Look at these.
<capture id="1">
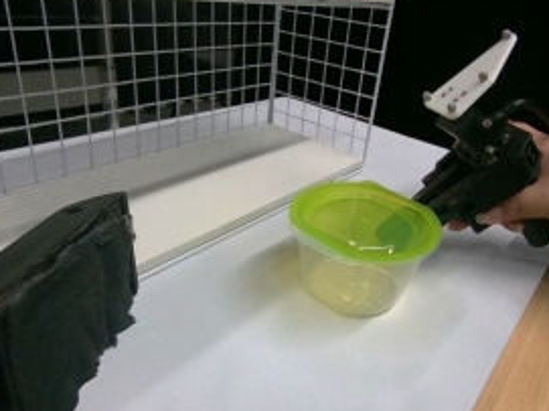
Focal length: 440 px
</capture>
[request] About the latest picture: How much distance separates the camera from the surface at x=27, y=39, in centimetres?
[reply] 47.7 cm
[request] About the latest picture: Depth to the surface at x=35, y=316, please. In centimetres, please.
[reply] 6.3 cm
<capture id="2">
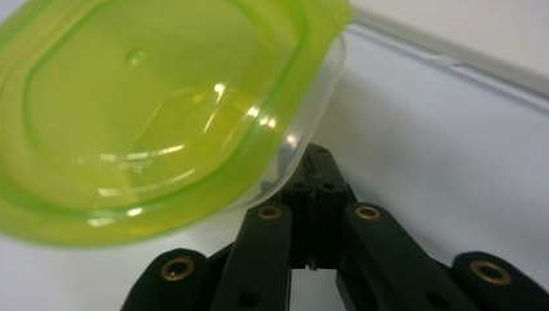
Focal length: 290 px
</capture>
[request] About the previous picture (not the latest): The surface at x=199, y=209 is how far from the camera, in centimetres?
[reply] 39.2 cm
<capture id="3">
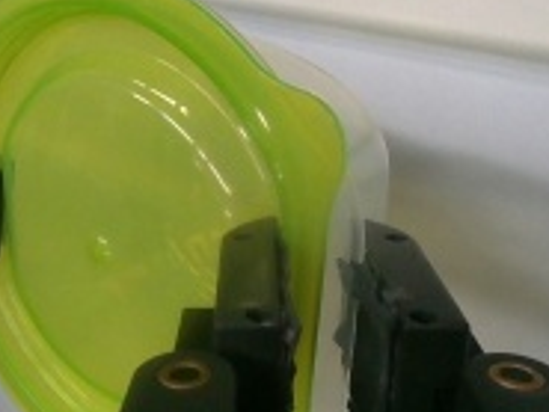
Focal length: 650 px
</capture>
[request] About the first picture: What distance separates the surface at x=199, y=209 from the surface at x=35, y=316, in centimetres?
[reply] 33.0 cm
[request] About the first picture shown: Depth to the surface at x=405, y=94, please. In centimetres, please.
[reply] 86.4 cm
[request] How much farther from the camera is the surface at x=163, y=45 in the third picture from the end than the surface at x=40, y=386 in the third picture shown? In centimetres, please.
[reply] 44.0 cm
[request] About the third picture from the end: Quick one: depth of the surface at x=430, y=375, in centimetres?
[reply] 26.4 cm
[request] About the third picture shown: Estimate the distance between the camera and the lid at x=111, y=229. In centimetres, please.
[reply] 14.1 cm
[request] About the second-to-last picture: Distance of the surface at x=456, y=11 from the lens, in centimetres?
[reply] 13.9 cm
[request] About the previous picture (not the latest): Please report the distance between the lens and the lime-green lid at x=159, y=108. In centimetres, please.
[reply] 13.7 cm
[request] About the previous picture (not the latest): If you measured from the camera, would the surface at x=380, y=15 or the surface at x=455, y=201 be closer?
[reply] the surface at x=455, y=201
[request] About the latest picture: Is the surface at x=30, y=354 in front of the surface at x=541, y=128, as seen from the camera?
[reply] yes
